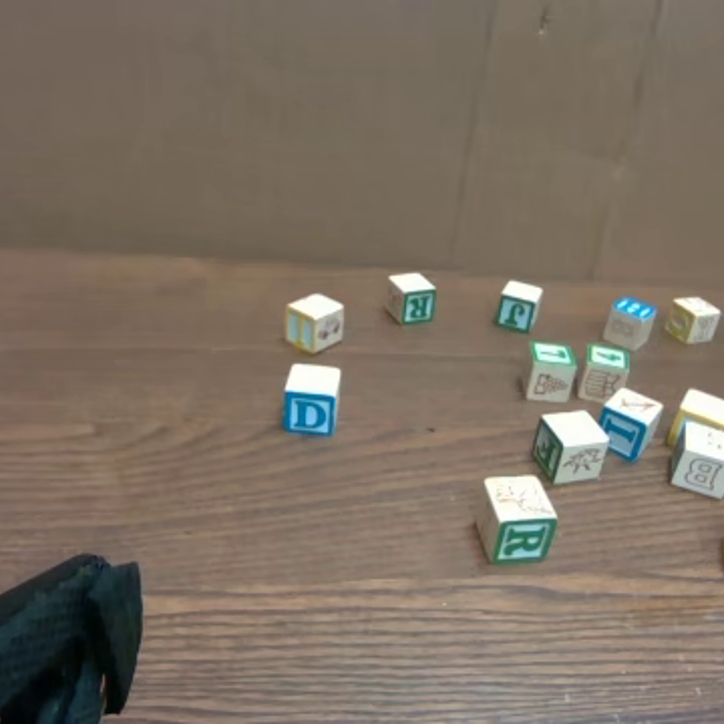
Find: distance between gripper tips and the green-edged cube at (411, 292). Use a full sentence.
=> The straight-line distance between the gripper tips and the green-edged cube at (411, 292) is 17.0 in.
